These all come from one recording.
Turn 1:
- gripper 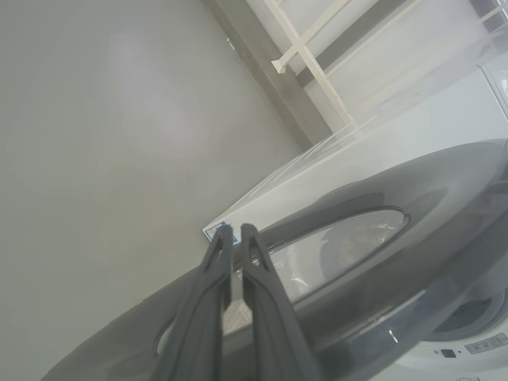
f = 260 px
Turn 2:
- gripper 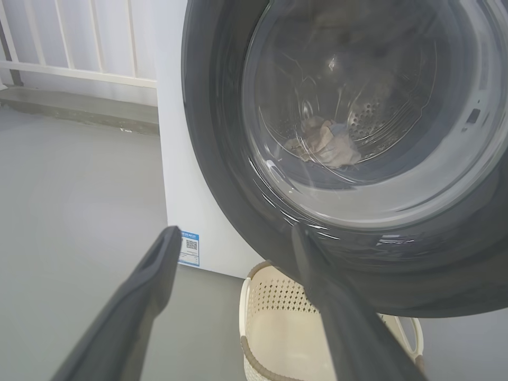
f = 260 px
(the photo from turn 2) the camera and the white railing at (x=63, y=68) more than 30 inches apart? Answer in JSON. {"value": true}
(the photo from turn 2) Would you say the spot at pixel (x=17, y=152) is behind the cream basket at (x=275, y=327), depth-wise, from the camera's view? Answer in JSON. {"value": true}
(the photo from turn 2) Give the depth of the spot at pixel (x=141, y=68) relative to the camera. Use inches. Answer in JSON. {"value_in": 51.3}
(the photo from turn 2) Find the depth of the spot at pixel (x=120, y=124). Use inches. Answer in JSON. {"value_in": 52.9}
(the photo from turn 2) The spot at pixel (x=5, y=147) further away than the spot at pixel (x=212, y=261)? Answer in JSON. {"value": true}
